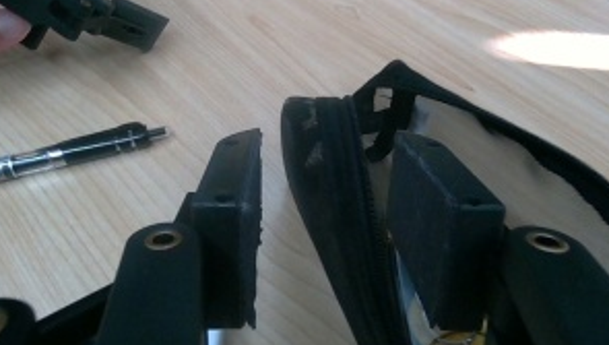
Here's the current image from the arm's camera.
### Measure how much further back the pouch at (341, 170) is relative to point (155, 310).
94 mm

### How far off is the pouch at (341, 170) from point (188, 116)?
130 mm

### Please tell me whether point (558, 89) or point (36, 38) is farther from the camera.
point (558, 89)

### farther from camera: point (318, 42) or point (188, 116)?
point (318, 42)

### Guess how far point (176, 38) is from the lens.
285 mm

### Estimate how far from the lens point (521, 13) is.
329 mm

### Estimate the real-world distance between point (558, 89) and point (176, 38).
245 mm

